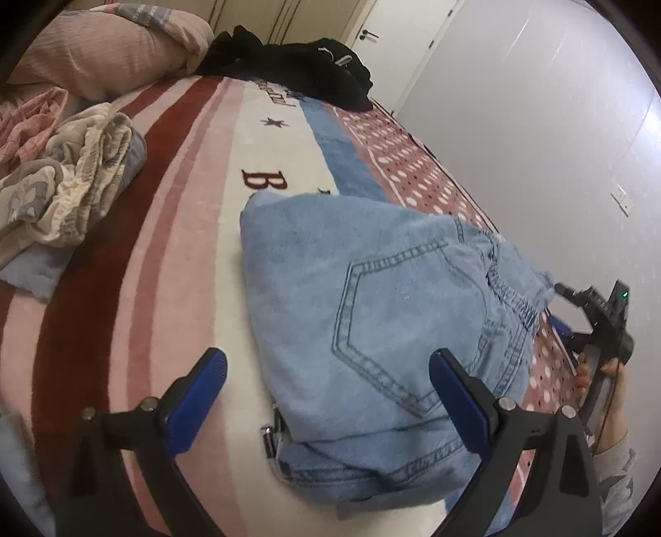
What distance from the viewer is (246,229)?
16.4cm

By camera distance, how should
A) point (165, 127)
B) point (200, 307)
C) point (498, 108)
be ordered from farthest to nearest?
1. point (498, 108)
2. point (165, 127)
3. point (200, 307)

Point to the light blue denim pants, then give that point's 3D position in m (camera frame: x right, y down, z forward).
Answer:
(372,314), at (0.026, 0.021, 0.147)

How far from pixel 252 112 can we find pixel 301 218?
385mm

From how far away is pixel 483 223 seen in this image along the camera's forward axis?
0.449 metres

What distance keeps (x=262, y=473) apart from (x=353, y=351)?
0.299 ft

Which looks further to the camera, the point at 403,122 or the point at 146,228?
the point at 403,122

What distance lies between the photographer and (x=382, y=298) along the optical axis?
0.511 feet

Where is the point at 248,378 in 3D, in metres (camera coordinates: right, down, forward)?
(-0.050, 0.063, 0.143)

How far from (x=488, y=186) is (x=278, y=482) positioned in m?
2.006

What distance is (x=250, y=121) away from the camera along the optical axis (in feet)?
1.210

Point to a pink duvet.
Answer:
(108,46)

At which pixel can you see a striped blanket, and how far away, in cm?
(174,231), 18.6 cm

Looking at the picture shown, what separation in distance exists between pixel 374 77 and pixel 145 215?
104.59 inches

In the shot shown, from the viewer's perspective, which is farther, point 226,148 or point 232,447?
point 226,148

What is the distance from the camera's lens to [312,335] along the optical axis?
137 millimetres

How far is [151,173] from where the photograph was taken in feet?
0.709

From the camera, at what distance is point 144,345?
0.411 feet

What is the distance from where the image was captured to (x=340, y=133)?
460mm

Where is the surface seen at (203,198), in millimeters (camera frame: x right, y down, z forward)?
(-125, -79, 222)
